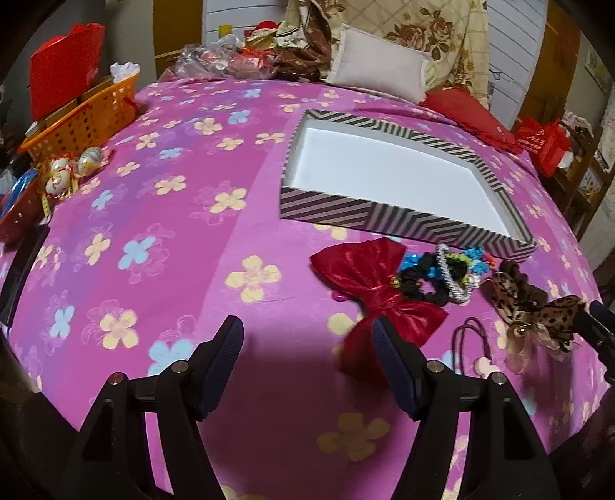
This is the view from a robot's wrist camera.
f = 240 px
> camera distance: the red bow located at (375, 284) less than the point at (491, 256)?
Yes.
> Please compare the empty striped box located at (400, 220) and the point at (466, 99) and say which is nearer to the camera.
The empty striped box located at (400, 220).
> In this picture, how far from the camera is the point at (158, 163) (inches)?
10.4 in.
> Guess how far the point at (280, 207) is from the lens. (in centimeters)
20.5 cm.
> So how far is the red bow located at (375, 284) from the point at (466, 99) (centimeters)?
94.9 cm.
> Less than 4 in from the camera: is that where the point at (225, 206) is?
No.
